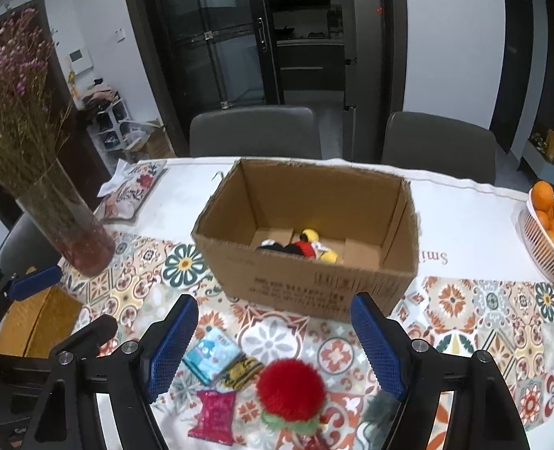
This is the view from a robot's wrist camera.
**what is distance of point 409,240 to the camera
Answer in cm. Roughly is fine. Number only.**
23

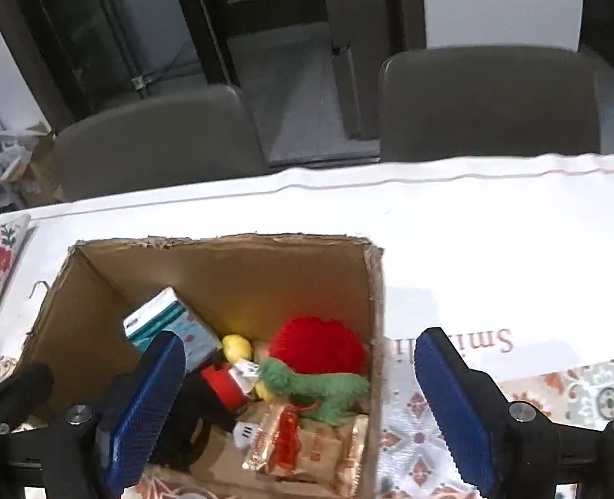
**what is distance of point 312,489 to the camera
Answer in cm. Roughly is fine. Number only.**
25

